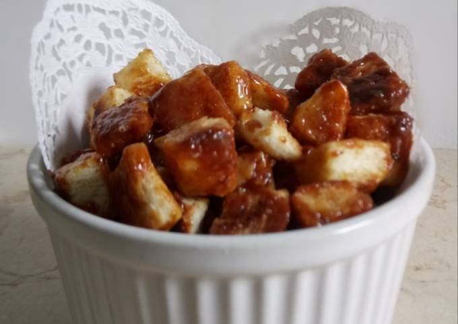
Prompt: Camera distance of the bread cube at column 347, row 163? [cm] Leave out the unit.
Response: 20.3

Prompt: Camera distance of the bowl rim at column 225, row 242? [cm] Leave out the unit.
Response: 18.8

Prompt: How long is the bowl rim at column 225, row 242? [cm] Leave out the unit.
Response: 8.8

